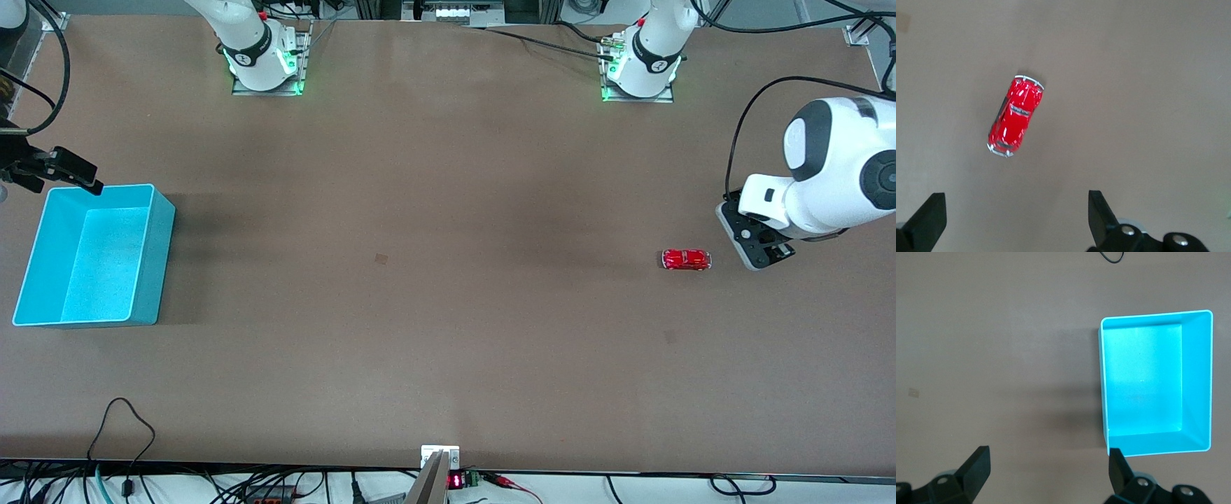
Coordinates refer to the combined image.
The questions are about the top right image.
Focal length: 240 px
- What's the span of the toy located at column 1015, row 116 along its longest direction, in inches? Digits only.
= 4.7
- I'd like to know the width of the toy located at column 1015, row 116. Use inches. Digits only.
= 1.7
